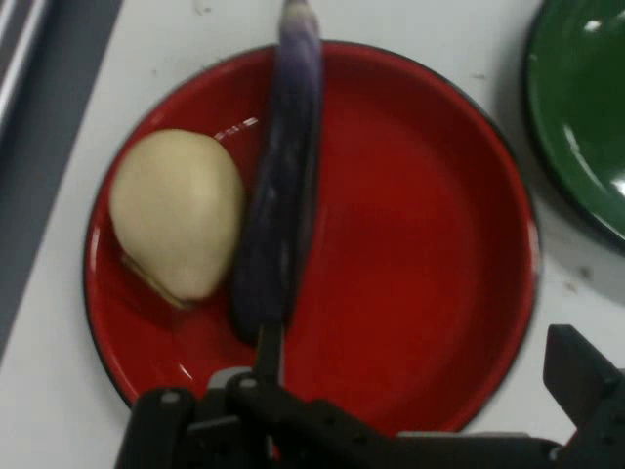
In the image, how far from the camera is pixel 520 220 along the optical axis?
1.045ft

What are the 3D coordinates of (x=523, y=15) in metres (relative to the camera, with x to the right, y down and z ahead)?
(0.132, -0.137, 0.374)

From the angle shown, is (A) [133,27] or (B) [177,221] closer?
(B) [177,221]

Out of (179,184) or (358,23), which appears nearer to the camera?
(179,184)

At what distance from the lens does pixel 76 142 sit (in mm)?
397

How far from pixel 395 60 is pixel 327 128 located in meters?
0.057

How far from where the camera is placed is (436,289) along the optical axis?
0.337 metres

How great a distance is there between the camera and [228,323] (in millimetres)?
349

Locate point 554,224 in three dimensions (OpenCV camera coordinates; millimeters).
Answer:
(138, -5, 340)

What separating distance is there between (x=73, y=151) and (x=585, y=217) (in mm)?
318

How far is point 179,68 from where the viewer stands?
15.67 inches

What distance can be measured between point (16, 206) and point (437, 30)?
29.8 centimetres

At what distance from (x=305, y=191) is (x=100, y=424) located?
7.13 inches

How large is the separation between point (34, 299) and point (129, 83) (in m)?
0.154

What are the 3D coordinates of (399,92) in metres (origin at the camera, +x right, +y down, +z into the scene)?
(0.052, -0.085, 0.355)

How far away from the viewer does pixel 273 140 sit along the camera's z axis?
32.6cm

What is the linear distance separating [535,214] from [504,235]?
0.066 ft

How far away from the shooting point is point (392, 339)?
0.333 m

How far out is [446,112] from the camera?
13.55 inches

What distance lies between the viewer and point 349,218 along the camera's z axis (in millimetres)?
356
